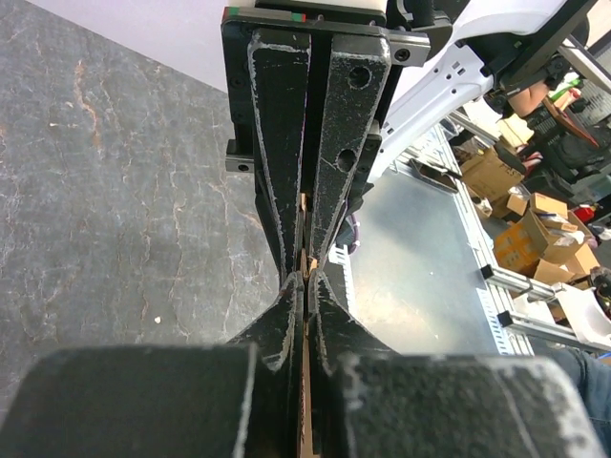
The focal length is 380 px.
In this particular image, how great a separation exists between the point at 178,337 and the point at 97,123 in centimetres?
31.7

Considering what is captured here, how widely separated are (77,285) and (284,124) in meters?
0.347

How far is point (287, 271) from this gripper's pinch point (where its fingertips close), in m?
0.015

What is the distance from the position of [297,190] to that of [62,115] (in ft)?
1.564

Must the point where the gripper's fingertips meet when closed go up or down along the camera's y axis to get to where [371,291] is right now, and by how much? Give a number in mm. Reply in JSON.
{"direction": "down", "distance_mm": 82}

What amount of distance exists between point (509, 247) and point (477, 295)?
6.420 ft

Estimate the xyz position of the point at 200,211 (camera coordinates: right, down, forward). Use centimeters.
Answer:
(-15.4, -2.6, 52.0)

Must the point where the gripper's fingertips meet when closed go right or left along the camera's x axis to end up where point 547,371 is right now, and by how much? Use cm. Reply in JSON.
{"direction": "right", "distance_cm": 2.3}

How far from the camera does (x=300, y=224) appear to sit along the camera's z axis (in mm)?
160

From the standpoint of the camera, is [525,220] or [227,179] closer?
[227,179]

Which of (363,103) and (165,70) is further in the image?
(165,70)

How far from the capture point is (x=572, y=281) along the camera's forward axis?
2396 mm

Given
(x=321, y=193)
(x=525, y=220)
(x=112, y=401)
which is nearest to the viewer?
(x=112, y=401)

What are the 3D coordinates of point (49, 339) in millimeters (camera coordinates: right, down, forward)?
(-244, 102, 344)

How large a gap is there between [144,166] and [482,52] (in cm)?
44.8

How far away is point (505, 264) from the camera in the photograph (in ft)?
8.138

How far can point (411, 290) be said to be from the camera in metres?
0.672

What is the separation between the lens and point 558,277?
2387mm

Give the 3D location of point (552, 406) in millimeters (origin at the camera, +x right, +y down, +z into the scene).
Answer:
(20, 15, 30)

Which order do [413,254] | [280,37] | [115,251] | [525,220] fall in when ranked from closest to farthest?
1. [280,37]
2. [115,251]
3. [413,254]
4. [525,220]

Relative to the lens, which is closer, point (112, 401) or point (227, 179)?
point (112, 401)

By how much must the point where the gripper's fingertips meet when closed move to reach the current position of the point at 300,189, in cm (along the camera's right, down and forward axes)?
(-0.2, -3.6, 0.8)

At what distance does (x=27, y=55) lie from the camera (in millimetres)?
506

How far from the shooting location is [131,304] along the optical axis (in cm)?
40.1

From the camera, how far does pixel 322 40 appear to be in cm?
13.3

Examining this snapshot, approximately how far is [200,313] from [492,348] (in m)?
0.439

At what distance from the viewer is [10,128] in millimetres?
437
